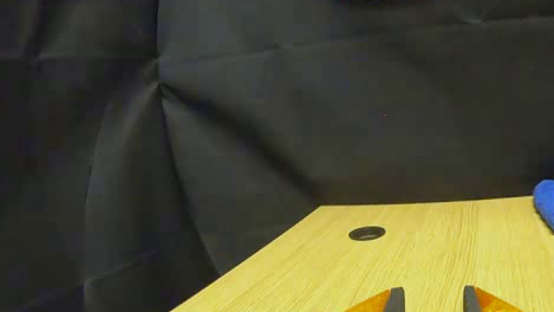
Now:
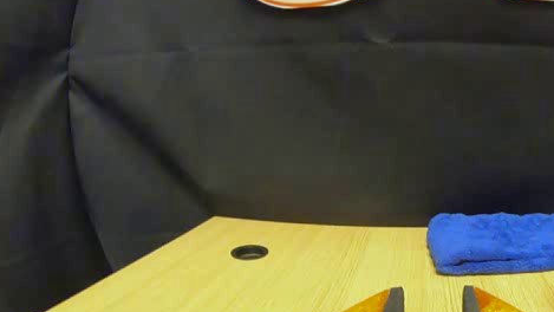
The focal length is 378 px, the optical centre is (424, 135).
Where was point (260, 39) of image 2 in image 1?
[354, 31]
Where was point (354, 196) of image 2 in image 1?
[463, 172]
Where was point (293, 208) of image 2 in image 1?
[402, 189]
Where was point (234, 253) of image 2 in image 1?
[352, 236]
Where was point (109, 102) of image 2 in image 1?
[205, 104]
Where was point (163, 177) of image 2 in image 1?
[267, 173]
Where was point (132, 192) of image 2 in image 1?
[236, 188]
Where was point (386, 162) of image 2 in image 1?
[492, 136]
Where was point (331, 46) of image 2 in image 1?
[428, 31]
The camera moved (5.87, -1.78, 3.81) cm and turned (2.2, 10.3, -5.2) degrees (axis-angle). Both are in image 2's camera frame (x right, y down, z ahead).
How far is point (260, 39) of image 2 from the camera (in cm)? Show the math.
Same point in image 1: (354, 31)
Lens distortion: too large to triangulate
Depth by eye ≈ 54.7 cm
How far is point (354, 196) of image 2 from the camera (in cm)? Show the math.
Same point in image 1: (463, 172)
Lens distortion: too large to triangulate
Depth by eye ≈ 62.5 cm
